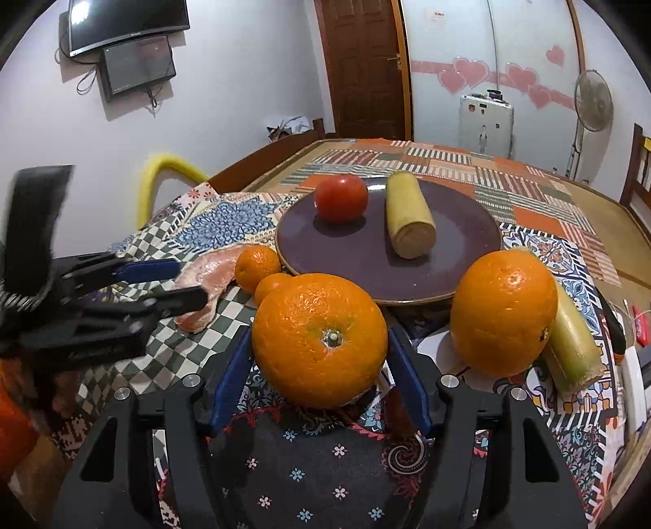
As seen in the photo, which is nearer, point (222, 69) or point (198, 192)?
point (198, 192)

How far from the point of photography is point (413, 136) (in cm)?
173.7

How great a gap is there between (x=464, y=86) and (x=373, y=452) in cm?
212.1

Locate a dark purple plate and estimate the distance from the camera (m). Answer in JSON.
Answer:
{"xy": [459, 248], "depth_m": 0.178}

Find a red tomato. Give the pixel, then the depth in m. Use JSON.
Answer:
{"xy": [340, 197], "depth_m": 0.206}

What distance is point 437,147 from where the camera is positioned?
3.287 feet

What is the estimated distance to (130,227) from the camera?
0.98 m

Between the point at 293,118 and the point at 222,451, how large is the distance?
2.07 metres

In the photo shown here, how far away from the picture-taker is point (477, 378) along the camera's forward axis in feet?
0.37

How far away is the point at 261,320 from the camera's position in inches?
4.11

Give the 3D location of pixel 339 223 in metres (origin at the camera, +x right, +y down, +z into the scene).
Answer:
(0.020, -0.042, 0.224)

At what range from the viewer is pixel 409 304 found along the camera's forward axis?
0.433ft

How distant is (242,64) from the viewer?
127.6 centimetres

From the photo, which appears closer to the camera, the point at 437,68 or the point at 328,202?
the point at 328,202

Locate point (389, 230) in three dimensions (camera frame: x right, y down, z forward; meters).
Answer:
(0.054, -0.030, 0.184)

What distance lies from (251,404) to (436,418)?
100 millimetres

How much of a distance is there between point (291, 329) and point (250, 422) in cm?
6.7

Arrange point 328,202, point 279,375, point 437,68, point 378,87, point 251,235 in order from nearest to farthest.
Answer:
point 279,375 < point 328,202 < point 251,235 < point 437,68 < point 378,87

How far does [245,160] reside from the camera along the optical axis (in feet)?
2.72
